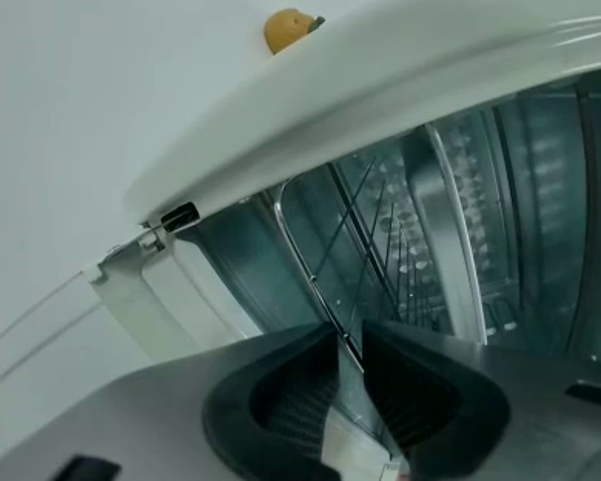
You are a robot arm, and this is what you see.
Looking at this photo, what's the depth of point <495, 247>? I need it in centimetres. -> The depth of point <495, 247> is 26.9 centimetres.
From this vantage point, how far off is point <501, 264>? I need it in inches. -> The range from the camera to point <501, 264> is 10.9 inches.
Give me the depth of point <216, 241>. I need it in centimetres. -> Point <216, 241> has a depth from the camera of 12.2 centimetres.
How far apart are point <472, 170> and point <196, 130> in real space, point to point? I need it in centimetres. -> Point <472, 170> and point <196, 130> sit about 30.5 centimetres from each other.
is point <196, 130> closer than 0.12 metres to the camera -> yes
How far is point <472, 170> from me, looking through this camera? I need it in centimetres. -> The distance between the lens and point <472, 170> is 23.3 centimetres.
